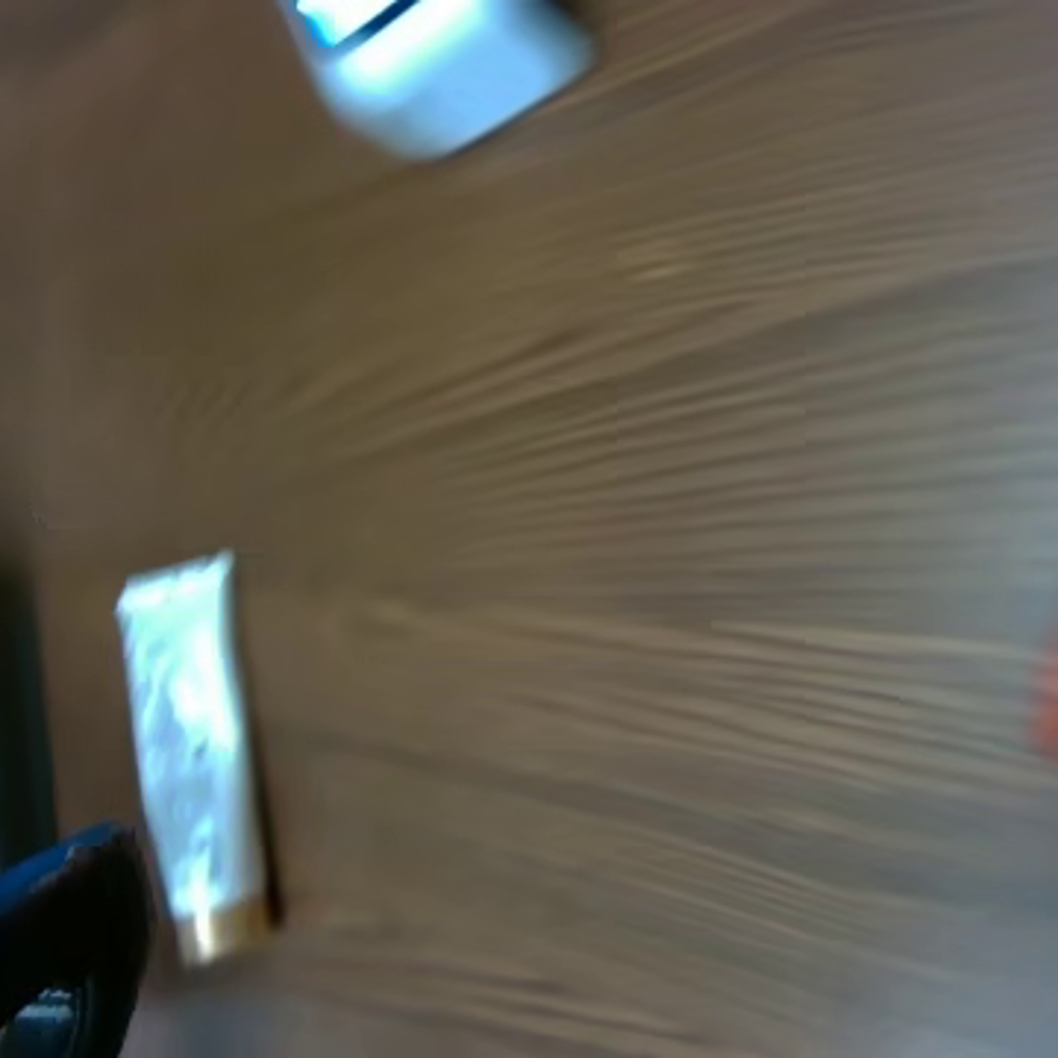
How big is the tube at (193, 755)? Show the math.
True size ≈ 22.1 cm
Edge pixels: (172, 567), (216, 959)
Apparent size = sqrt((216 - 172)^2 + (959 - 567)^2) = 394 px
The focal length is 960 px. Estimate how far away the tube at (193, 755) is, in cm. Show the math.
Depth = focal length * true size / apparent size = 960 * 22.1 / 394 = 53.8 cm
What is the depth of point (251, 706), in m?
0.55
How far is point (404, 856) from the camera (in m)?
0.48
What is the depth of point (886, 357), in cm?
32.4
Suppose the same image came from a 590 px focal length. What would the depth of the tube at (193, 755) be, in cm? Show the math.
Depth = focal length * true size / apparent size = 590 * 22.1 / 394 = 33.1 cm
